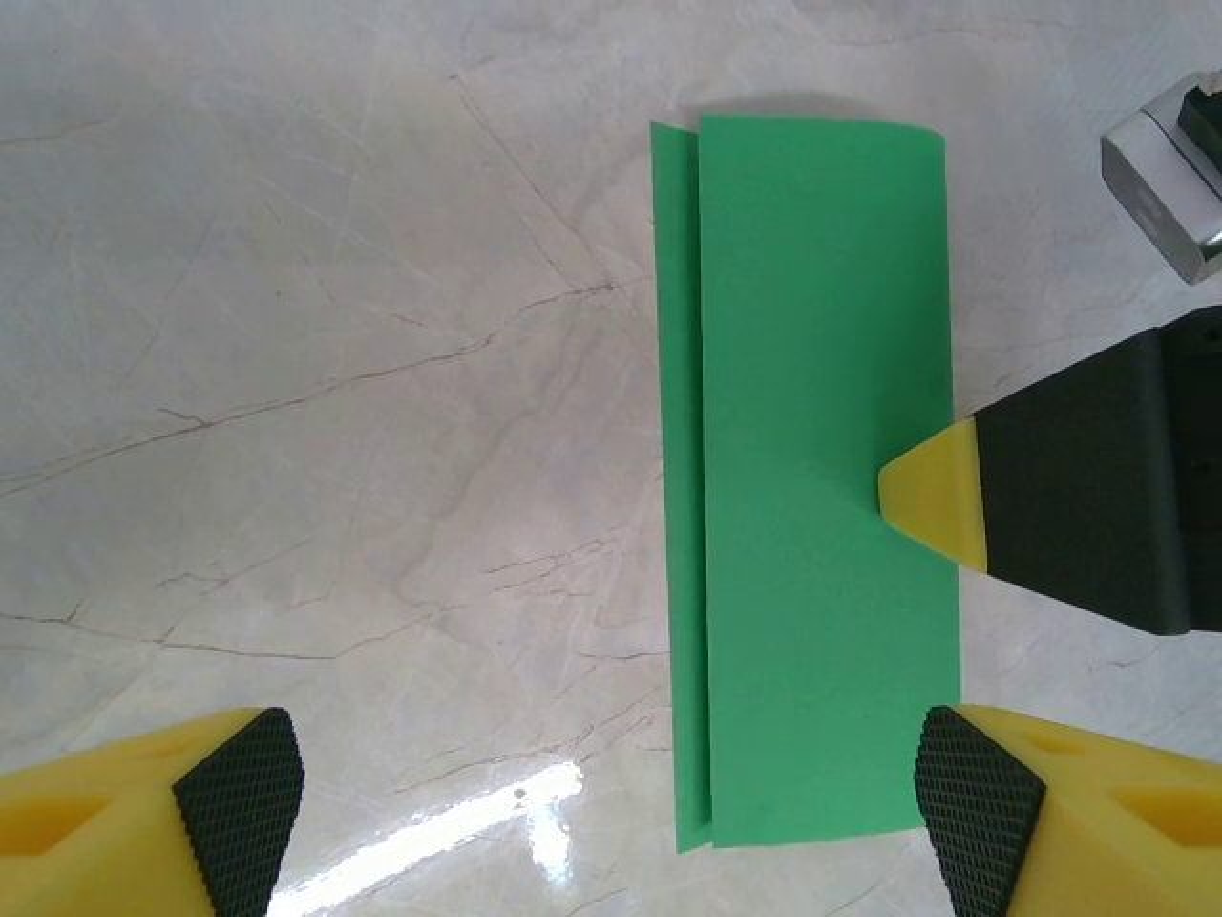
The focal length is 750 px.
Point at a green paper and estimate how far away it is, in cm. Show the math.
Position in the image: (833, 612)
Opposite edges: (820, 120), (838, 838)
Size in pixels = sqrt((838 - 820)^2 + (838 - 120)^2) = 718 px
True size: about 21.1 cm
Distance = focal length * true size / size in pixels = 750 * 21.1 / 718 = 22.0 cm
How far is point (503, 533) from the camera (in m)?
0.169
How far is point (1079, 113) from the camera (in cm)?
31.7
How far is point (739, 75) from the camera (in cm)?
21.1
